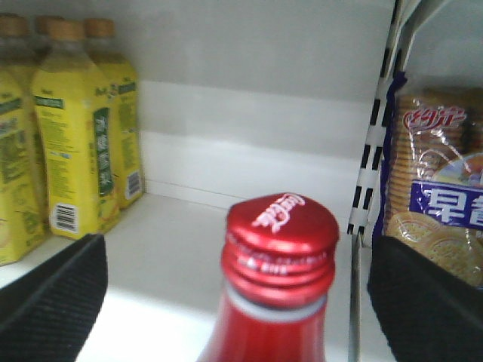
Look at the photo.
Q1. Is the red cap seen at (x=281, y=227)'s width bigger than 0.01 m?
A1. Yes.

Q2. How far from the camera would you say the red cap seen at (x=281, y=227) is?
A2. 8.7 cm.

